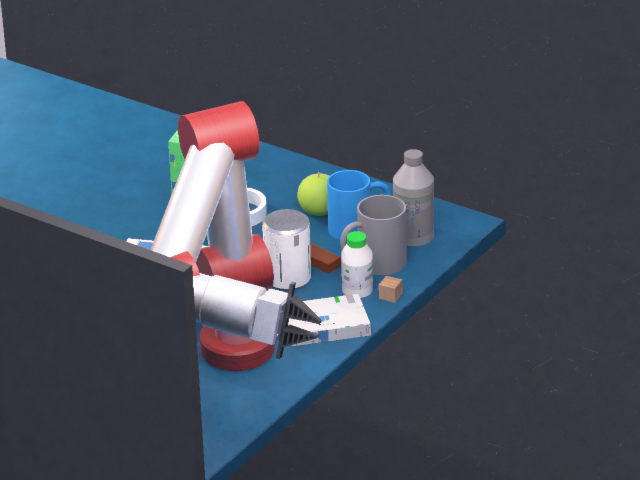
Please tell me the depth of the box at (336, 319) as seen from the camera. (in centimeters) I'd say 394 centimetres.
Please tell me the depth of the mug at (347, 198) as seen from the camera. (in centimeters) I'd say 413 centimetres.
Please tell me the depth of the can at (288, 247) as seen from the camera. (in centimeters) I'd say 401 centimetres.
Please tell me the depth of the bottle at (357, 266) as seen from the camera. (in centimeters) I'd say 400 centimetres.
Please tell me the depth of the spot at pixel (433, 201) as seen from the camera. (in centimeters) I'd say 414 centimetres.
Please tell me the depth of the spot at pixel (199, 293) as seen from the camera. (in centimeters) I'd say 356 centimetres.
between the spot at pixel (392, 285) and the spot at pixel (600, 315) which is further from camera the spot at pixel (600, 315)
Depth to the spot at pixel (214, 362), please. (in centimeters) Its depth is about 387 centimetres.
